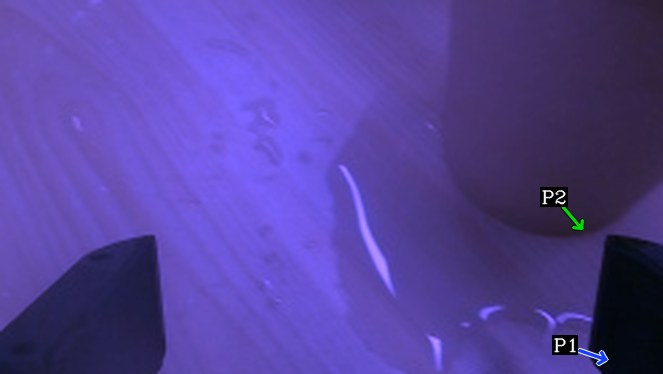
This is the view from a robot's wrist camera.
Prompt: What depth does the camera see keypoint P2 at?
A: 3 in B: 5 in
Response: B

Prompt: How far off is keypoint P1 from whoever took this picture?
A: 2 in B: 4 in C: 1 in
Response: B

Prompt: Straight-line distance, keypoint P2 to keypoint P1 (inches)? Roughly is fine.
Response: 2 in

